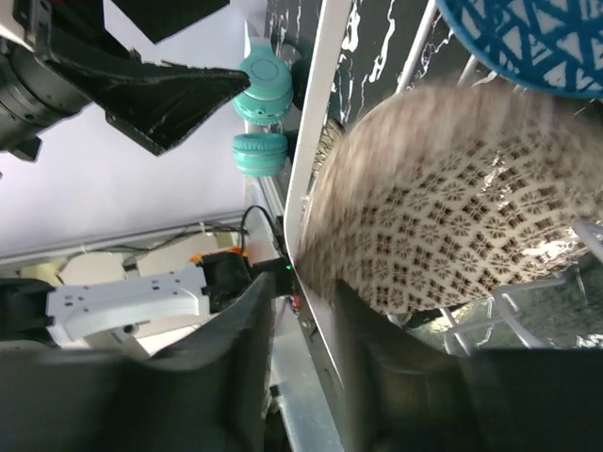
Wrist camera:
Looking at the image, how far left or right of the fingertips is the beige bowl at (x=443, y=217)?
0.064 m right
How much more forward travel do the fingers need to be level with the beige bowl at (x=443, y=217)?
about 0.029 m
